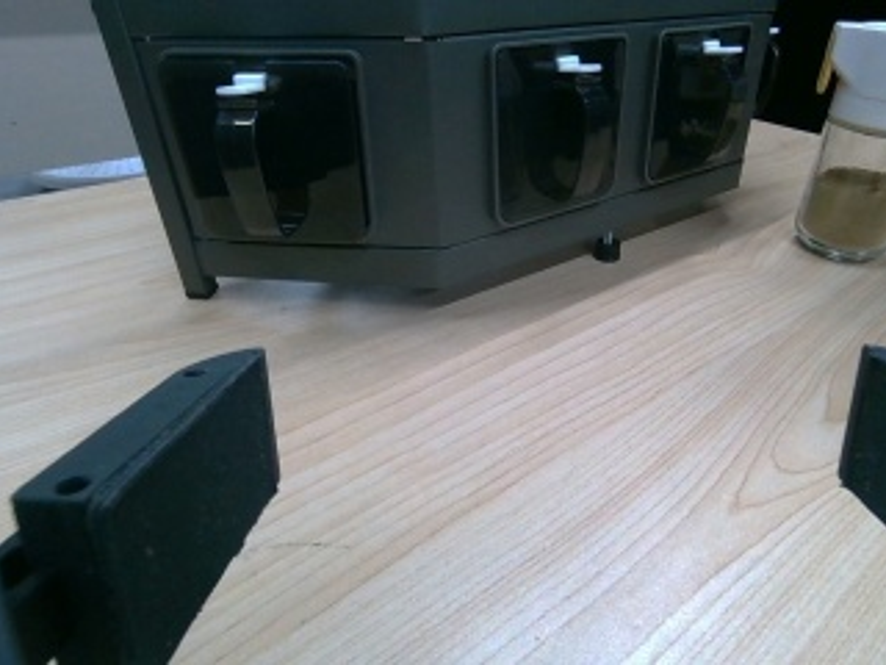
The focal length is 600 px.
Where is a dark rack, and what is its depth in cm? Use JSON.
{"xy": [433, 126], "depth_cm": 25.4}
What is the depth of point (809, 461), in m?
0.230
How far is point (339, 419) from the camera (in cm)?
24.2
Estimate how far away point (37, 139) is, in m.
1.265
